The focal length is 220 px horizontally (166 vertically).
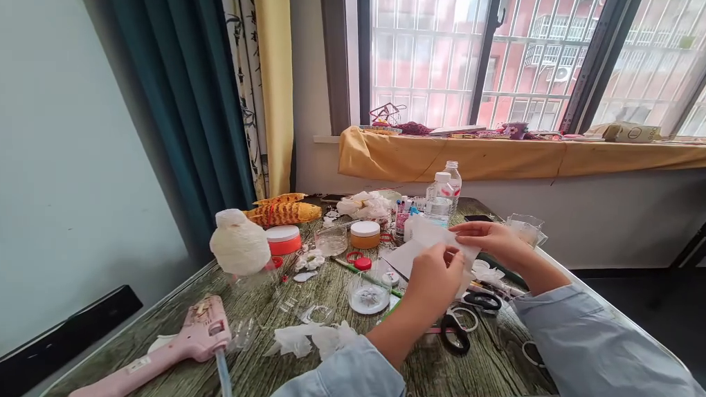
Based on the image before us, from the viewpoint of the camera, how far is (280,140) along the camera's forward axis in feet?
2.21

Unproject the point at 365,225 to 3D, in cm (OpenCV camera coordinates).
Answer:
(3.2, 8.3, 52.1)

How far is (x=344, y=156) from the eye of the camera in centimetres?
68.6

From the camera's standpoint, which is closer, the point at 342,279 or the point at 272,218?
the point at 342,279

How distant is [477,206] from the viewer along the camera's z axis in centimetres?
74.6

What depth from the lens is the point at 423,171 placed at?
72.9 centimetres

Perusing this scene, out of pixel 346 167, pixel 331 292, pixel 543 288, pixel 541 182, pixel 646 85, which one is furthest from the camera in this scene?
pixel 646 85

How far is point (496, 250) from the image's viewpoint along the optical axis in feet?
0.94

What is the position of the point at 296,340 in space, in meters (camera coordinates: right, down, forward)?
(-0.060, 0.216, 0.291)

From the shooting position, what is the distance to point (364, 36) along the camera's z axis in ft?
3.49

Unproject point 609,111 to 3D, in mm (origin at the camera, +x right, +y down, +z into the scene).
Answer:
(2024, -919, 1305)

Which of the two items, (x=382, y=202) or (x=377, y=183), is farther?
(x=377, y=183)

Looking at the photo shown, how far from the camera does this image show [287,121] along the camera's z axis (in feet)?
2.23

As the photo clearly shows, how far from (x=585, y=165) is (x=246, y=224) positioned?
44.61 inches

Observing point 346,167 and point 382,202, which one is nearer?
point 382,202

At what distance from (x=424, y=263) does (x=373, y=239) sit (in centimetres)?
24.9

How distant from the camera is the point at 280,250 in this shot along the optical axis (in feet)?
1.69

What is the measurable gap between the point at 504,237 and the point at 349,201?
15.40 inches

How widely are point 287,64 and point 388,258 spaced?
27.52 inches

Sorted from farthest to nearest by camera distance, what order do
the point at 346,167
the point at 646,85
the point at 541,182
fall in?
the point at 646,85
the point at 541,182
the point at 346,167

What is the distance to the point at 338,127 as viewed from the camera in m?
0.76

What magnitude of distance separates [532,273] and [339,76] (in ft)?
2.65

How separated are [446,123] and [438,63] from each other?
469mm
